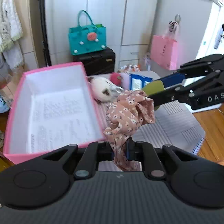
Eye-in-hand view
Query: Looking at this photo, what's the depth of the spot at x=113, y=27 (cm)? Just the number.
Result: 96.1
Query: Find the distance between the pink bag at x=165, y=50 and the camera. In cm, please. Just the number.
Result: 92.5
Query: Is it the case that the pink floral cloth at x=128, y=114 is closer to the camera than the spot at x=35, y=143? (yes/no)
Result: Yes.
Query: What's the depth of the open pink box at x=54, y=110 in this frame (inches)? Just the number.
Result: 14.4
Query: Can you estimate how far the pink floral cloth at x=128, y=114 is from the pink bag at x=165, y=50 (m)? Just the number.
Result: 1.054
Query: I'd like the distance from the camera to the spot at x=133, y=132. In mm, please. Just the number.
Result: 114
